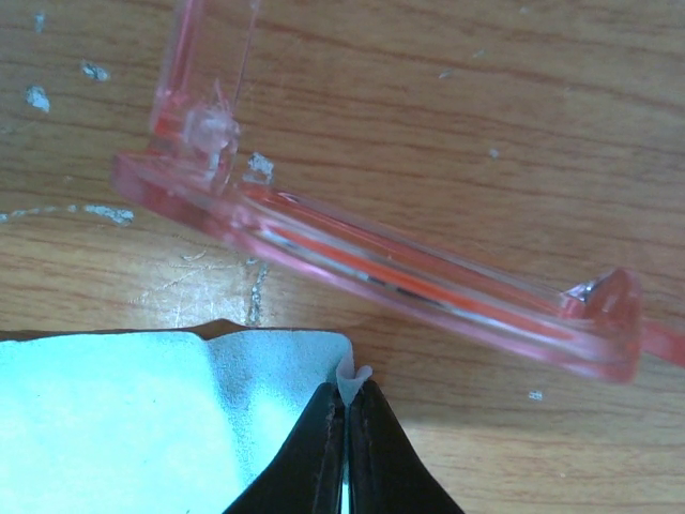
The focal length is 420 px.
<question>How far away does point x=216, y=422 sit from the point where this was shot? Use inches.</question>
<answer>4.0 inches from the camera.</answer>
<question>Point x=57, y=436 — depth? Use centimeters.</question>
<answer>Roughly 10.9 centimeters from the viewpoint.</answer>
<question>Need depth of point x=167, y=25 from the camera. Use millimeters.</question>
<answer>It's about 73 millimeters away.</answer>
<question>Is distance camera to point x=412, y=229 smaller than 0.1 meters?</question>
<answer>Yes</answer>
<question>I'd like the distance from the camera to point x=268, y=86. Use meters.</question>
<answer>0.075 meters from the camera.</answer>
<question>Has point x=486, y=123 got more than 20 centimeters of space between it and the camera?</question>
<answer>No</answer>
